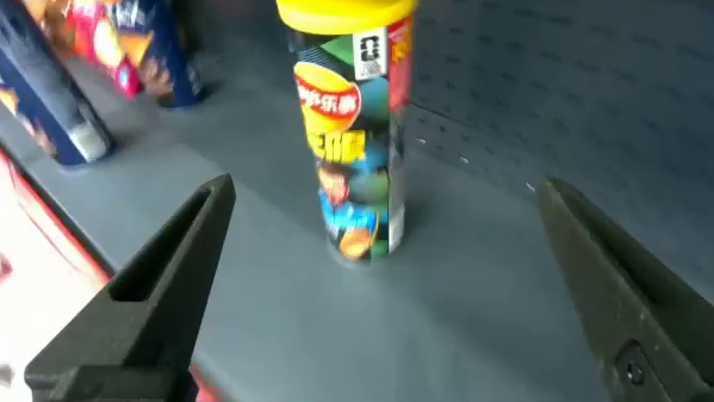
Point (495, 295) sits 0.308 metres from the camera.
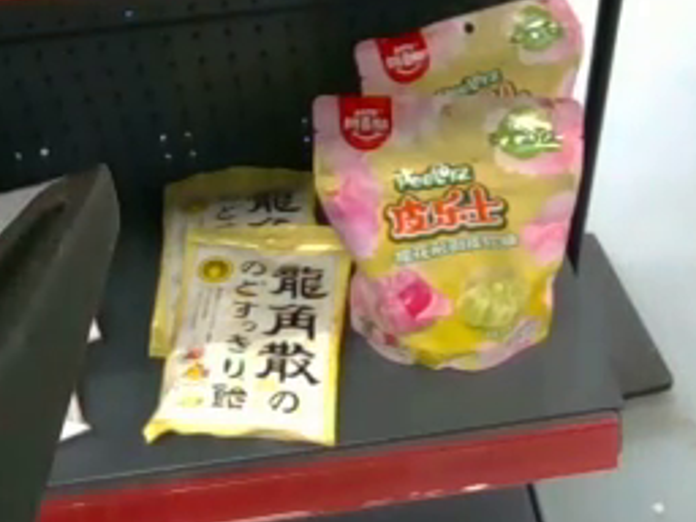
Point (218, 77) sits 0.743 metres from the camera.
